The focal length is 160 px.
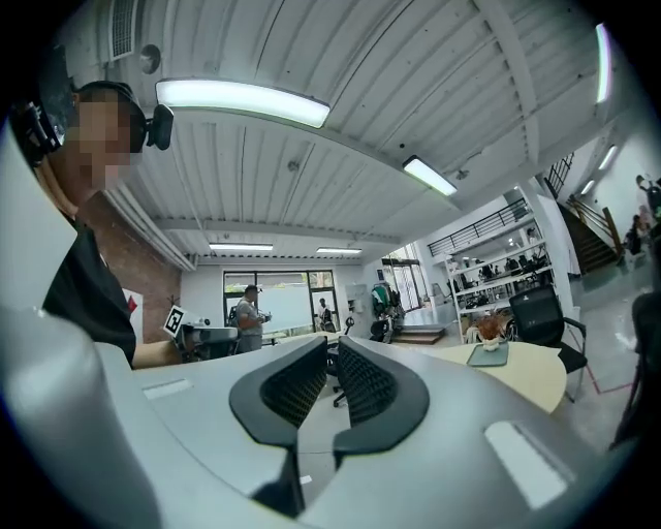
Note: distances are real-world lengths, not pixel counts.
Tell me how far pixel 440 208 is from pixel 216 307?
6109mm

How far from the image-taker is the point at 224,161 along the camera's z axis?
1.35 m

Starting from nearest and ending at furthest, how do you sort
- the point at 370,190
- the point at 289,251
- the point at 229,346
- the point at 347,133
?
the point at 229,346
the point at 347,133
the point at 370,190
the point at 289,251

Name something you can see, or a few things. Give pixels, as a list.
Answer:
- flower [491,332]

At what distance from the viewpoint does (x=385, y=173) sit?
1.95 metres

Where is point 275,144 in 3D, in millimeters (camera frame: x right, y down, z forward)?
(-592, -1217, 1330)

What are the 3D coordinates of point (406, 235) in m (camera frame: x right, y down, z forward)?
(2.166, -0.785, 4.278)

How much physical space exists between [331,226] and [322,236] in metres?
0.27

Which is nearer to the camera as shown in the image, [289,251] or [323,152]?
[323,152]

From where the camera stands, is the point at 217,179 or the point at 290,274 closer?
the point at 217,179

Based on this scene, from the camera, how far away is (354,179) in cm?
201.9

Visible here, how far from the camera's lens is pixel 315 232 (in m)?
3.16

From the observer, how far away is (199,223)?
6.304 feet

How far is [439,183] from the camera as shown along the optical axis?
1676 millimetres

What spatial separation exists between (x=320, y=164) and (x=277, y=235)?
1.56m

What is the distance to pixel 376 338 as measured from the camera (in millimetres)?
1516

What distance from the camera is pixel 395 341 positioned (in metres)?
3.78

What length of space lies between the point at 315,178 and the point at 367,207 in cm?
120.1
